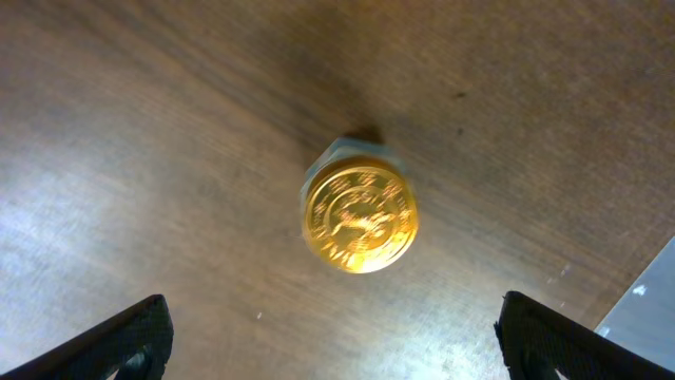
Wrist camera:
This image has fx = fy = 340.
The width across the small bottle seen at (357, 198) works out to 4 cm.
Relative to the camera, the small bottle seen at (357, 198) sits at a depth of 11 cm.
